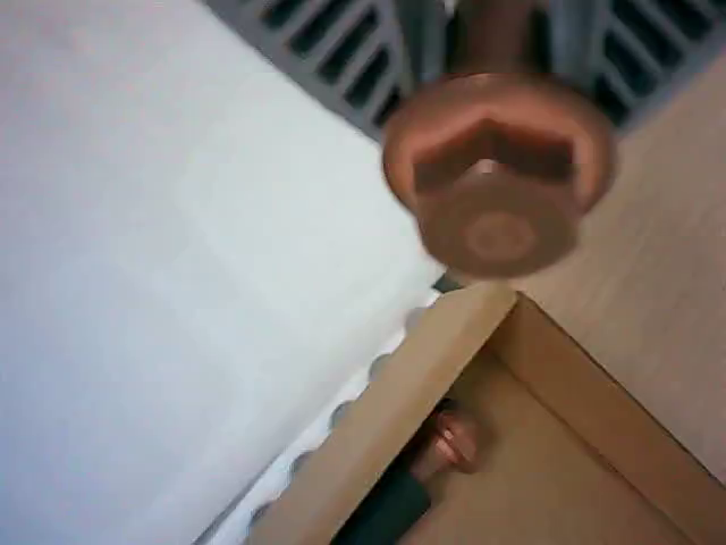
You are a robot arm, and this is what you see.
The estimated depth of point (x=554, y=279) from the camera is 25.6 centimeters.
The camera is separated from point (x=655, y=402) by 24.5 centimeters.
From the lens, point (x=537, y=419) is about 26.0 centimeters away.
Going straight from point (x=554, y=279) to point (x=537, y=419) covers 7.1 centimeters.
